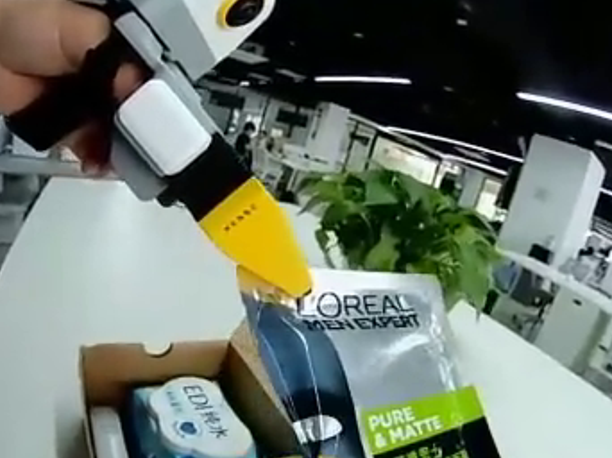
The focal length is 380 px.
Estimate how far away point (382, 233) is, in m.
0.571
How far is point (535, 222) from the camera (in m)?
4.680
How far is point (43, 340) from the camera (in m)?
0.390
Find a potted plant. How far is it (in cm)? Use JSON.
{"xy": [387, 222], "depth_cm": 58.6}
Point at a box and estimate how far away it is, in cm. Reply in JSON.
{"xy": [111, 367], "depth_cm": 31.0}
